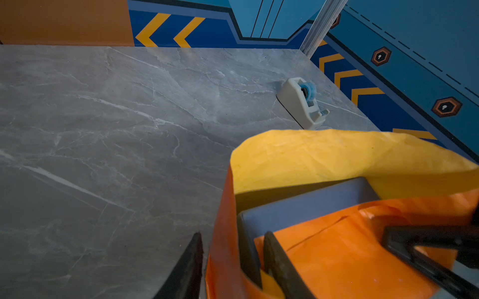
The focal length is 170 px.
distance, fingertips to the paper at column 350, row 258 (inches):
3
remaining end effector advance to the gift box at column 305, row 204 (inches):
1
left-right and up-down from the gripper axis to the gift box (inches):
right: 2 / up: 0
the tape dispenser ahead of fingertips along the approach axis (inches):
12
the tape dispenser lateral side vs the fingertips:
right
